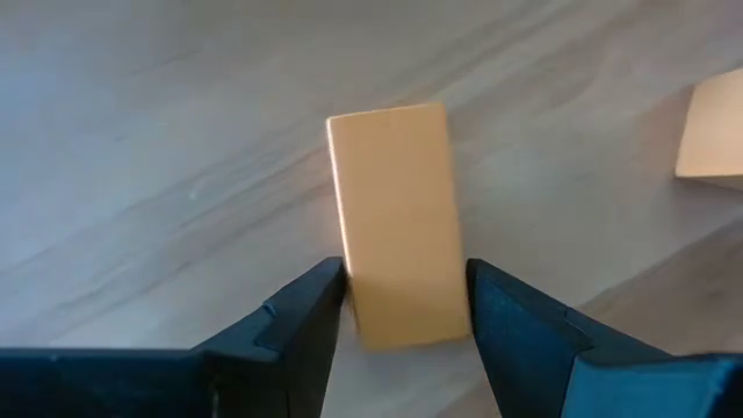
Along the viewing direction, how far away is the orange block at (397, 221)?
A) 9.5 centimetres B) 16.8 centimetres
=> A
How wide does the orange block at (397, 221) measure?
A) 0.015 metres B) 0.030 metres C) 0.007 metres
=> B
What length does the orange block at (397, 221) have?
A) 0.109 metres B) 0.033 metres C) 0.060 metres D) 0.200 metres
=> C
